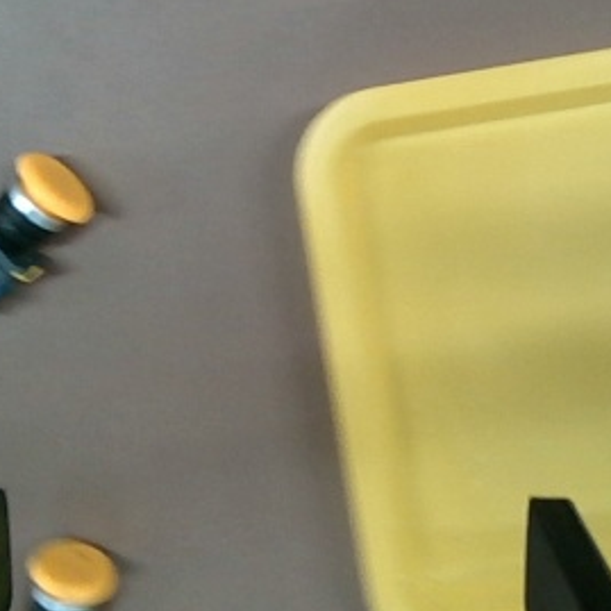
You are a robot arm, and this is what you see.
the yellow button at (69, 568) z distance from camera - 40.9 cm.
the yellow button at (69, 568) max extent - 4.3 cm.
